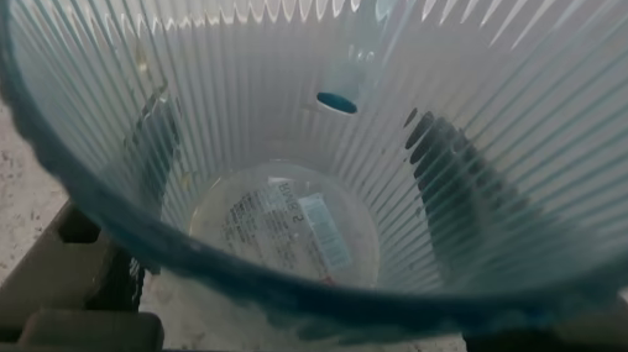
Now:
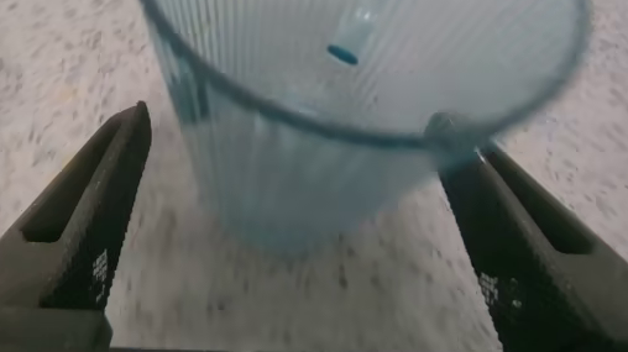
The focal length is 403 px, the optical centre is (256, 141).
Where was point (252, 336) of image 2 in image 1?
out of view
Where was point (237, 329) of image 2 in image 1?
out of view
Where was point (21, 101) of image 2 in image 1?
[23, 186]
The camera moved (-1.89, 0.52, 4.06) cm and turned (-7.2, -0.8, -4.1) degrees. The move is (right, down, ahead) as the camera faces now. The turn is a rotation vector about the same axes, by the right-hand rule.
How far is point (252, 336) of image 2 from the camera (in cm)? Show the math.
Match in image 1: out of view, so can't triangulate
Depth ~ 14.0 cm
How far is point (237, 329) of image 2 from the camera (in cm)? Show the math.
Match in image 1: out of view, so can't triangulate
Depth ~ 14.0 cm
